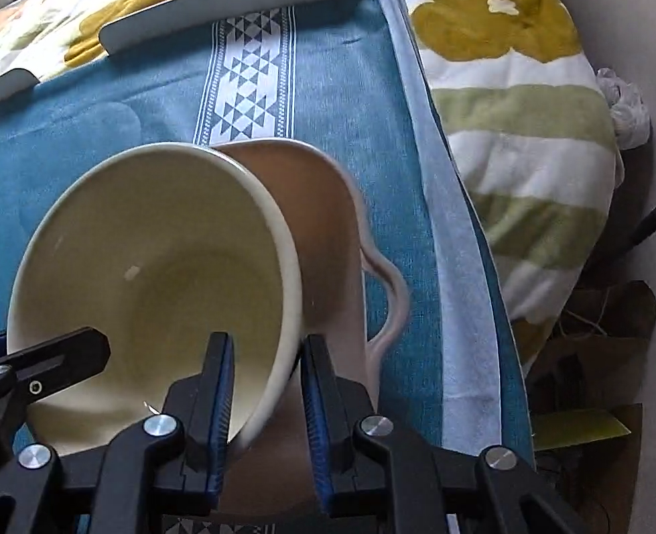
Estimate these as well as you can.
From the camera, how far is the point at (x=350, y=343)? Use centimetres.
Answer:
14.2 centimetres
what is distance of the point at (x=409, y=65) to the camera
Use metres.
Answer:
0.200 metres
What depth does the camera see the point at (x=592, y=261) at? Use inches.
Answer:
19.3 inches
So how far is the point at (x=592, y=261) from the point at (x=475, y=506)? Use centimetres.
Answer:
54.5 centimetres
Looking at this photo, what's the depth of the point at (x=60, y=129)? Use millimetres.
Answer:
293 millimetres
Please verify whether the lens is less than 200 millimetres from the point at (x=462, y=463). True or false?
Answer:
True
